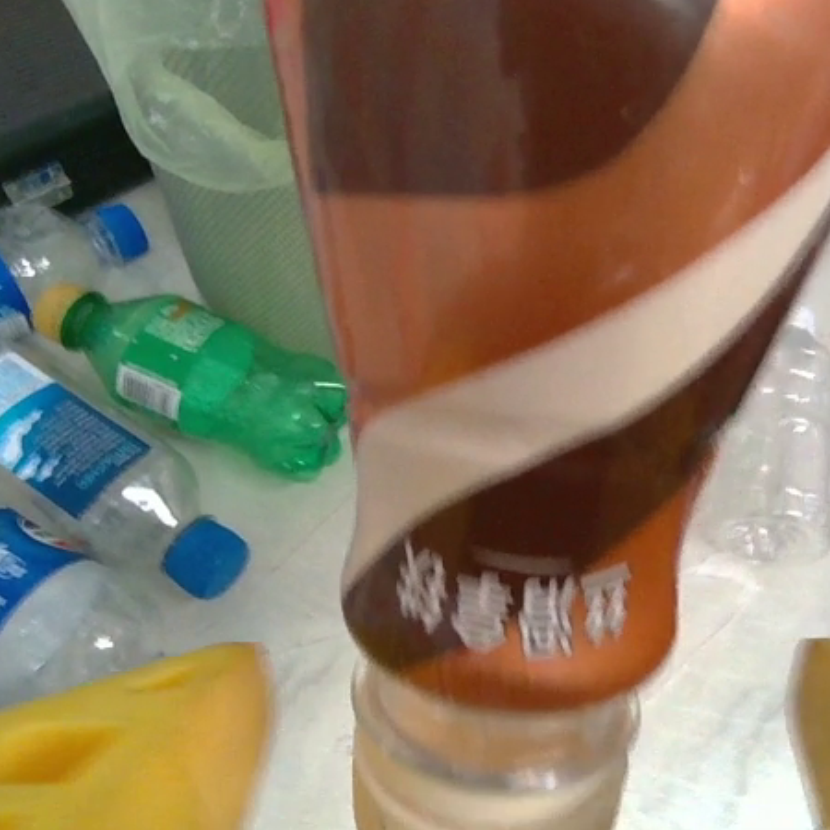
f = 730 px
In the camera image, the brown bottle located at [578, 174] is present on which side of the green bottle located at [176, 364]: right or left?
Right
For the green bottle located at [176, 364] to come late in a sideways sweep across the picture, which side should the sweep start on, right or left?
Right
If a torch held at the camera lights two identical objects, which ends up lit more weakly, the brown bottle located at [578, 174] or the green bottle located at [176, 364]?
The green bottle
